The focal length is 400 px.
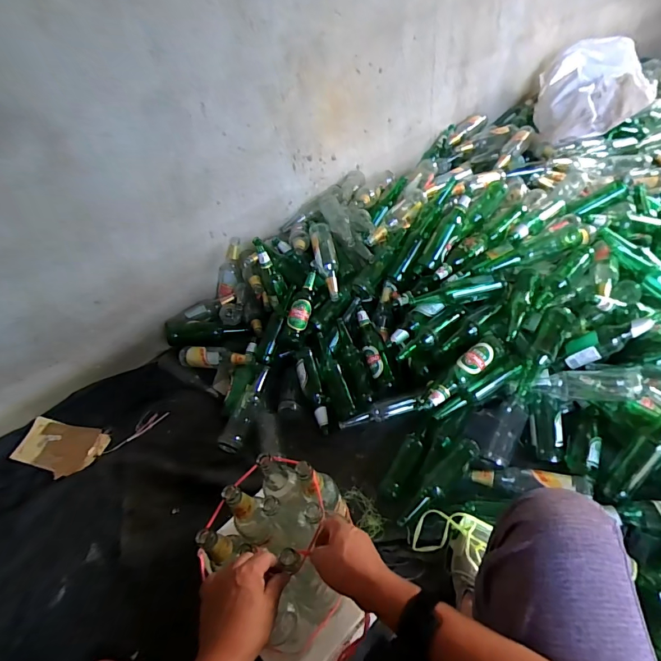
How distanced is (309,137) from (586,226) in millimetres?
884

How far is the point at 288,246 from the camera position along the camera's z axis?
130.5 centimetres

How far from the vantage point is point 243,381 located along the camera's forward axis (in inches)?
45.02

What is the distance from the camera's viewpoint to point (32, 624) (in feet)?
2.621

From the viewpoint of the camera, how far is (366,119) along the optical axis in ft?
4.589

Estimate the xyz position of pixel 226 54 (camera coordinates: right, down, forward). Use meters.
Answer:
(-0.275, -0.732, 1.066)

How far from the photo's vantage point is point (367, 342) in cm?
115.5

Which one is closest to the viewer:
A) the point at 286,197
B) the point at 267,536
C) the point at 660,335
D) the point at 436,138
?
the point at 267,536

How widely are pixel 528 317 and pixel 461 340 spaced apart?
18.2 cm

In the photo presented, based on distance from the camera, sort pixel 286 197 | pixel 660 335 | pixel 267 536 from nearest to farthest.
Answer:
pixel 267 536 → pixel 660 335 → pixel 286 197

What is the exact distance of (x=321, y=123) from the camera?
4.298ft

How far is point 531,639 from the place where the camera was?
1.265 feet

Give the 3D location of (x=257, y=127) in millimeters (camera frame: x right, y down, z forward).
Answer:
(-217, -608, 1200)

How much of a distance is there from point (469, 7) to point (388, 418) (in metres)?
1.464

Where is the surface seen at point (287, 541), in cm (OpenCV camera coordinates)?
(-7.8, 38.1, 72.5)

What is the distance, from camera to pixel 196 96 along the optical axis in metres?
1.061

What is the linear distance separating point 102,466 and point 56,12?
1020 mm

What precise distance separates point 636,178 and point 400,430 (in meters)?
1.207

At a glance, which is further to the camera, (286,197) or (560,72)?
(560,72)

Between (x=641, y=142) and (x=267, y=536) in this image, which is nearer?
(x=267, y=536)

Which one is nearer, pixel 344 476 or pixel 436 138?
pixel 344 476

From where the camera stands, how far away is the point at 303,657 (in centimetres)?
66.3

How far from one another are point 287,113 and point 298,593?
1.232m
